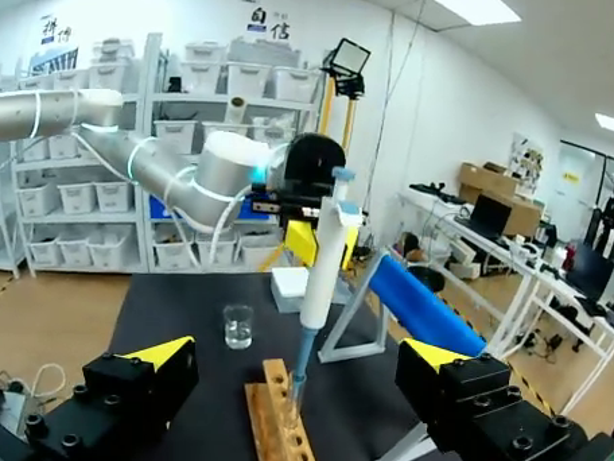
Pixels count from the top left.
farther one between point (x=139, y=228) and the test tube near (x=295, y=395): Point (x=139, y=228).
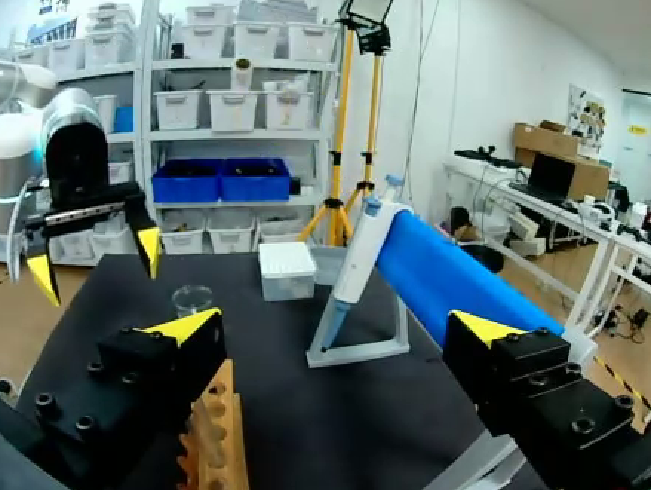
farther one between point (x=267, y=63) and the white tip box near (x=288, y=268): Point (x=267, y=63).
